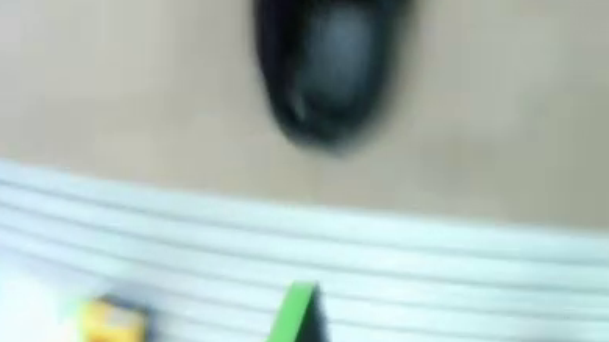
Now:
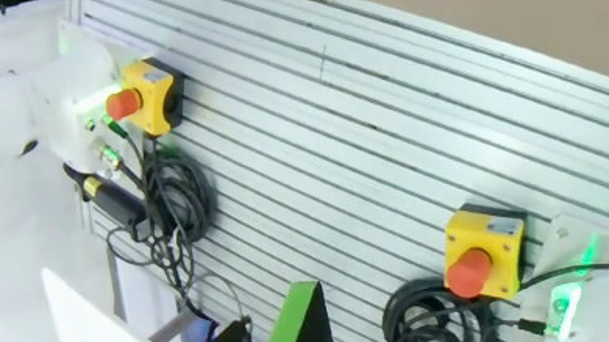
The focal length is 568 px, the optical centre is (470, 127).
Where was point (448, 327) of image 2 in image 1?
out of view
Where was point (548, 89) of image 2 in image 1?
[592, 251]
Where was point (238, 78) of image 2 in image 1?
[225, 306]
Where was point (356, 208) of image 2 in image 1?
out of view
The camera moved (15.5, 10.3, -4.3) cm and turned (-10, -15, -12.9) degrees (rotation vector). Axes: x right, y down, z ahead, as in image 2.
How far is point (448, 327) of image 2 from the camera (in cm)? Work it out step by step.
Match in image 1: out of view, so can't triangulate
Depth by eye ~ 65.7 cm
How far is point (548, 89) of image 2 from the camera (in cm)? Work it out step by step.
Match in image 1: (592, 251)
Lens distortion: small
Without the rotation = (592, 251) rotated by (10, 15, 12.9) degrees = (731, 199)
Parallax in x = 731 - 548 = 183 px
Pixels from centre = 731 - 470 = 261 px
Depth = (focal length * move right - pixels from centre * move ahead) / parallax = (568 * 15.5 - 261 * (-4.3)) / 183 = (8804 - (-1122.3)) / 183 = 9926.3 / 183 = 54.2 cm
